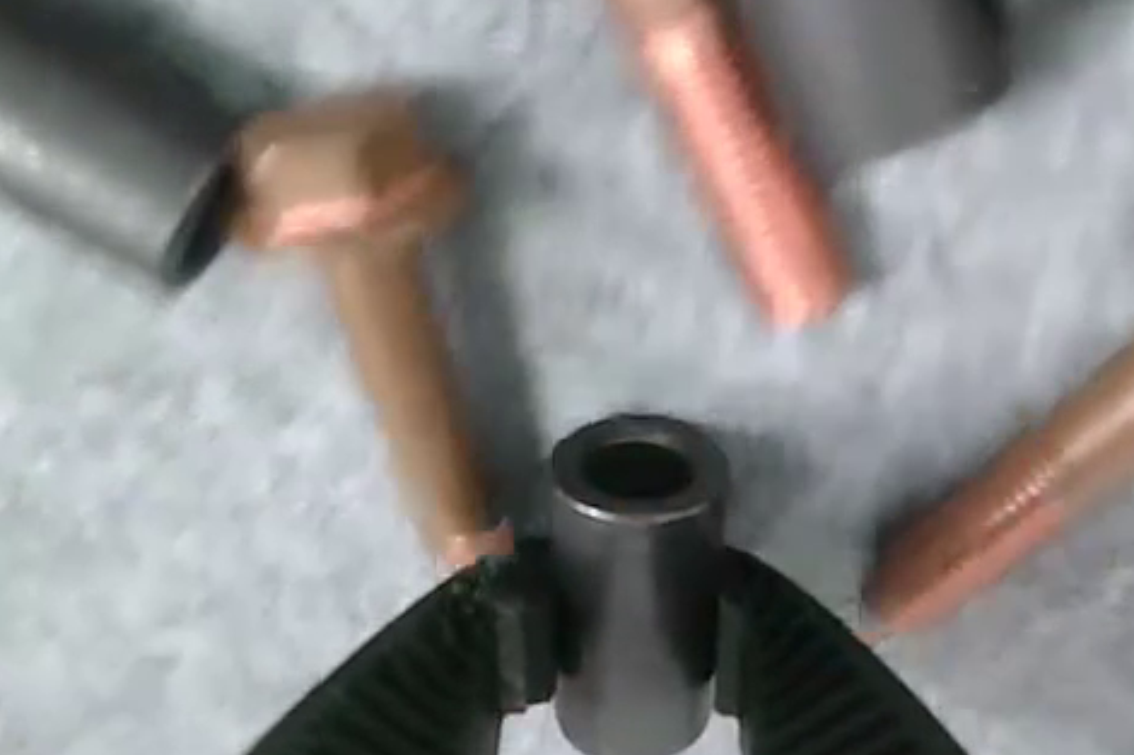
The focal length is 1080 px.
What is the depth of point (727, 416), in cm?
11.4
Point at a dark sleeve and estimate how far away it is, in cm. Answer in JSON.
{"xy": [638, 522], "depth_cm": 10.0}
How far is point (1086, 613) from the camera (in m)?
0.121
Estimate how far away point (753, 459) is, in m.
0.116
